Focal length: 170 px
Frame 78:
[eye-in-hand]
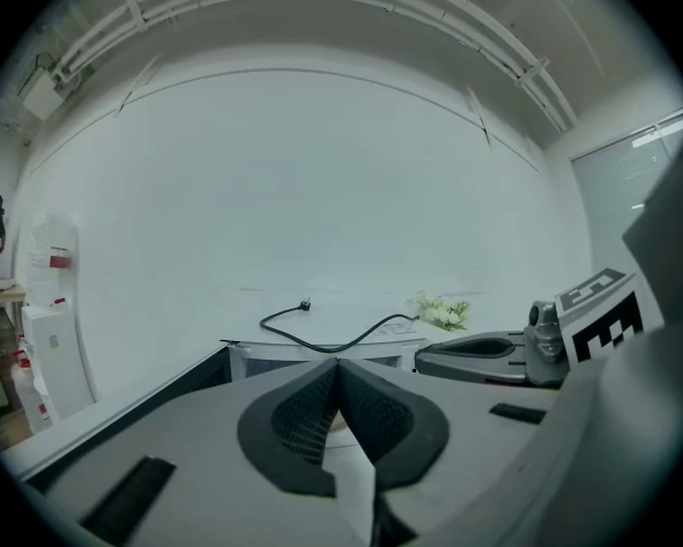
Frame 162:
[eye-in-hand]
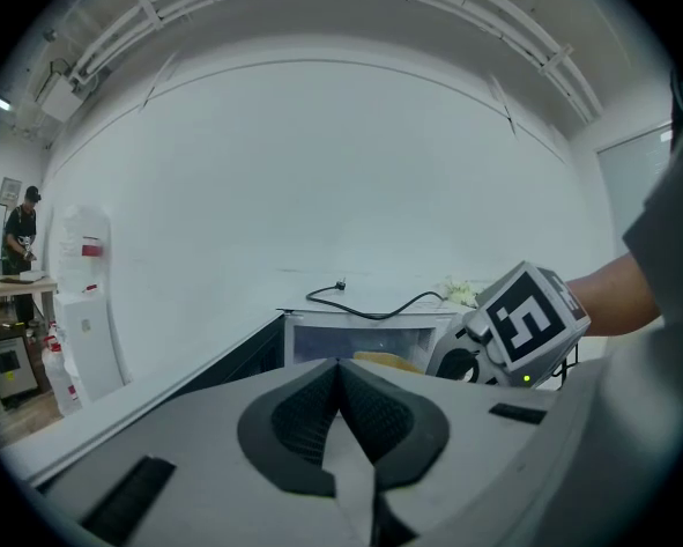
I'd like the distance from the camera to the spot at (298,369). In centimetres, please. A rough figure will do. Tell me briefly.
Close to 9 cm.
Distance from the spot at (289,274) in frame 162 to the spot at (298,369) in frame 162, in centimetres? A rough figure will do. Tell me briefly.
Just about 56 cm.
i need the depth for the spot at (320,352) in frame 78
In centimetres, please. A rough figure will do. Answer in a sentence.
The spot at (320,352) in frame 78 sits about 28 cm away.
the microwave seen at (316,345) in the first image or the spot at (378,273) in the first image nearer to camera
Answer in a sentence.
That's the microwave seen at (316,345) in the first image.
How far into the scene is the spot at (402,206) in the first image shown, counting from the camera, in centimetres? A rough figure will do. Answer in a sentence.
It's roughly 68 cm from the lens.
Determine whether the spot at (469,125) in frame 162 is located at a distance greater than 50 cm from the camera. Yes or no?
yes
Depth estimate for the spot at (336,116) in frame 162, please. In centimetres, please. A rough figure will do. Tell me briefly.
Somewhere near 62 cm.
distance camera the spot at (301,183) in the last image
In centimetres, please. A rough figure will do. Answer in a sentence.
That's 62 cm.
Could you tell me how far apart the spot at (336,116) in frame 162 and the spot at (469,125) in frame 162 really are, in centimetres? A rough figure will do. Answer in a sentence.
My estimate is 76 cm.
